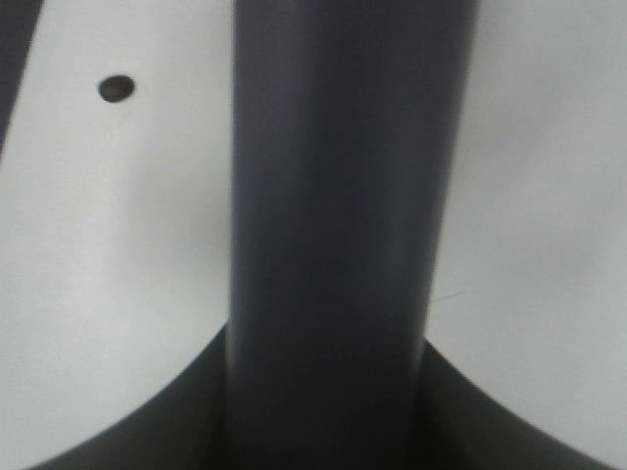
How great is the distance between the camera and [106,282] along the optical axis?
16.0 centimetres

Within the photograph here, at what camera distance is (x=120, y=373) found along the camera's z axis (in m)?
0.17

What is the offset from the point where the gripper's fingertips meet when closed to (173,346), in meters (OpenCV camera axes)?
(-0.048, 0.013, 0.049)

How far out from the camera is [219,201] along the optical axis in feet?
0.52

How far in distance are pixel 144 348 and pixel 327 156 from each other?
125 millimetres

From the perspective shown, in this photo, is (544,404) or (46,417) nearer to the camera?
(46,417)

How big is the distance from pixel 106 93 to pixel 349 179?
0.10m

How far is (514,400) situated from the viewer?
19.7 cm

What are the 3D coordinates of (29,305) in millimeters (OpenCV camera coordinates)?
(-91, 28, 159)

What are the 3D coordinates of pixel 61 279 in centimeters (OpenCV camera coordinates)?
(-8.0, 2.0, 15.8)

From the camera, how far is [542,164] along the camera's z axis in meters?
0.17

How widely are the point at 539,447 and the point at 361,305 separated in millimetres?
31

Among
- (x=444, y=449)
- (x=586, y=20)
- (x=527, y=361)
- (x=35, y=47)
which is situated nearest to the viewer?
(x=444, y=449)

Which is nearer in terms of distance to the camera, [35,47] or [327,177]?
[327,177]

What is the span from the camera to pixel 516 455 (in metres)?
0.06

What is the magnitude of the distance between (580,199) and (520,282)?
3.6 cm

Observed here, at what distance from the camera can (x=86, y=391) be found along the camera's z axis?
170 millimetres

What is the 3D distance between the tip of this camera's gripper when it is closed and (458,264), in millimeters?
78

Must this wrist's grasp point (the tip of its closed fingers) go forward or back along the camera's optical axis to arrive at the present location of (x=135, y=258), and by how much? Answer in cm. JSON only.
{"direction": "forward", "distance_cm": 3.9}

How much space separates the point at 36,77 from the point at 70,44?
14 mm

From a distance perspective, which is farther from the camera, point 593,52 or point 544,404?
point 544,404

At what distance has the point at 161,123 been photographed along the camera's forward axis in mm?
149

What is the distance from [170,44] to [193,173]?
0.04 metres

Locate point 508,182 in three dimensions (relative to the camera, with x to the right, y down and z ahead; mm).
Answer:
(68, -12, 171)

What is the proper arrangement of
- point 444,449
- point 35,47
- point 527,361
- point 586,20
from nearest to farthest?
point 444,449 → point 35,47 → point 586,20 → point 527,361

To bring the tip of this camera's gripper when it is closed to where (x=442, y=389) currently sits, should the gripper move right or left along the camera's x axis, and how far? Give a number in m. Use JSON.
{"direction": "right", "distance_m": 0.021}

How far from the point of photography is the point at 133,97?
0.477ft
